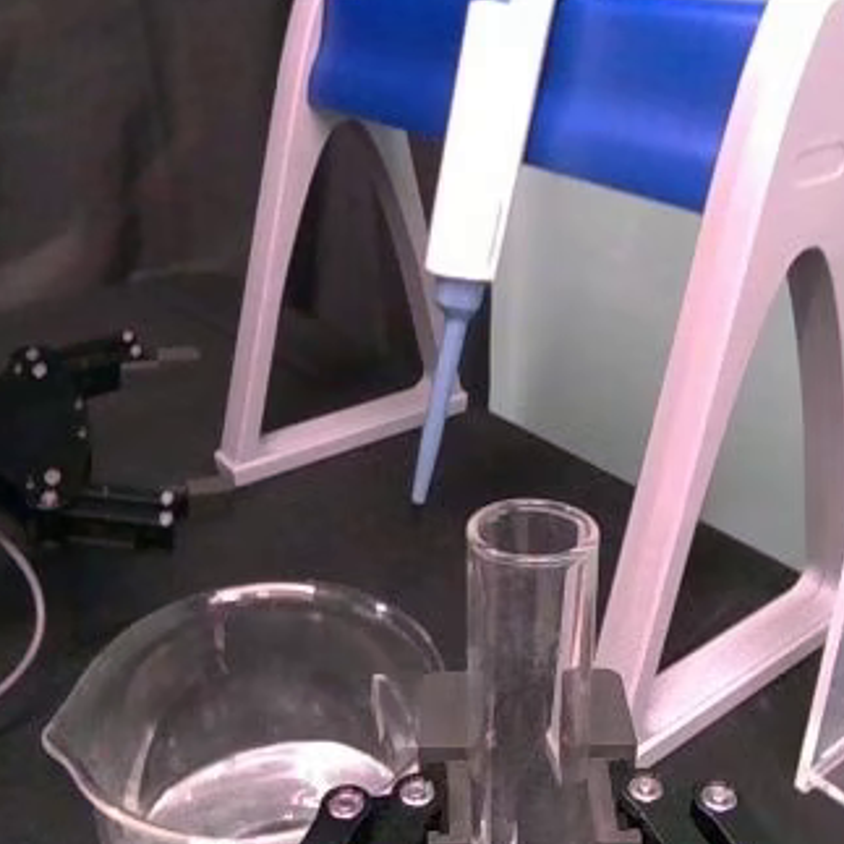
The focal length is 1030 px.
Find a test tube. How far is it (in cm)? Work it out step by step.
Pixel: (534, 748)
Endpoints: (474, 705), (586, 705)
Size in pixels = 586 - 474 = 112 px
Actual size ≈ 1.6 cm
Distance = focal length * actual size / size in pixels = 1030 * 1.6 / 112 = 14.7 cm
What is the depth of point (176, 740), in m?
0.30
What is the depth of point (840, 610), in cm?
35.6
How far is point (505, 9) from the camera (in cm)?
37.3
